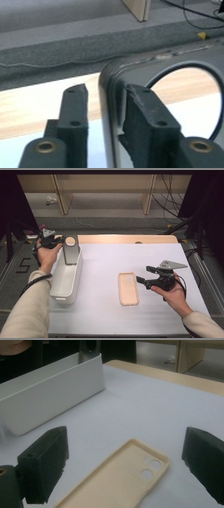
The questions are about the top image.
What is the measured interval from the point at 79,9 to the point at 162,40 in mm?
662

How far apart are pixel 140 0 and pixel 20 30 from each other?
2.622 feet

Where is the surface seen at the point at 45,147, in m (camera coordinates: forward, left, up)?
(0.070, 0.018, -0.018)

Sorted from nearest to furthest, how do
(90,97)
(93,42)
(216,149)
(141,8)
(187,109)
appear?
(216,149) < (187,109) < (90,97) < (93,42) < (141,8)

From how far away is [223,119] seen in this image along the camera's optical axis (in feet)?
0.426

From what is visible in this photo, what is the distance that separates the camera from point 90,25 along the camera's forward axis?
1.712 metres

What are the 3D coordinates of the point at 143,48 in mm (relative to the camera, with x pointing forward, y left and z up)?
(1536, -179, 208)

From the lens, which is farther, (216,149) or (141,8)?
(141,8)

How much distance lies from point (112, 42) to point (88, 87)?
4.150 feet

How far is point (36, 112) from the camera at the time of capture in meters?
0.302

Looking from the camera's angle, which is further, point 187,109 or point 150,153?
point 187,109

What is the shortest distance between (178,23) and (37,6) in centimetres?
102.3

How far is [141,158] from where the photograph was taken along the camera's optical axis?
0.270 ft

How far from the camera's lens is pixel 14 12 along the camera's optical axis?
184.1 centimetres

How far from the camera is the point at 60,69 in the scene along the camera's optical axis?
137.7cm

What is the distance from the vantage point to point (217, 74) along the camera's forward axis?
11.6 cm

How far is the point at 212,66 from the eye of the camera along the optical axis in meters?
0.118

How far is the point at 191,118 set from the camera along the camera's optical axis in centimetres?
28.4

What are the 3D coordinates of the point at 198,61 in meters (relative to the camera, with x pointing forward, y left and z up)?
(0.108, -0.034, 0.009)

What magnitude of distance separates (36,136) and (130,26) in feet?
5.019

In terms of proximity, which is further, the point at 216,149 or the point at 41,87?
the point at 41,87

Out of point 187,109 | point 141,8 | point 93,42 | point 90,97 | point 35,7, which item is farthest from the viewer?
point 35,7

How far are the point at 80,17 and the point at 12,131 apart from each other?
1.605 meters
